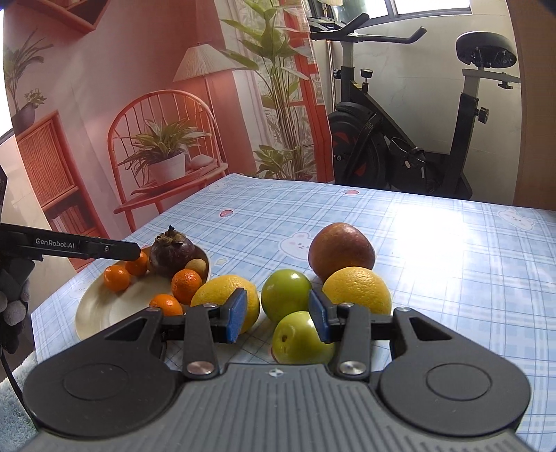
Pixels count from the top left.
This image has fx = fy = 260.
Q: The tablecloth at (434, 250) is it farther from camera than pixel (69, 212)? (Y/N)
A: N.
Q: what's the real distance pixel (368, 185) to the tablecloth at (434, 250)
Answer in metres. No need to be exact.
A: Roughly 1.01 m.
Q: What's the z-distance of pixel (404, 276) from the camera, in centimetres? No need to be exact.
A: The depth is 25 cm.
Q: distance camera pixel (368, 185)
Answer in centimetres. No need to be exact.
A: The camera is 121 cm from pixel (368, 185).
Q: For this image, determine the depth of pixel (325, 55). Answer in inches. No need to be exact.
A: Estimated at 52 in.
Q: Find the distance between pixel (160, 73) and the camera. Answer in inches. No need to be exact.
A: It's roughly 29 in from the lens.
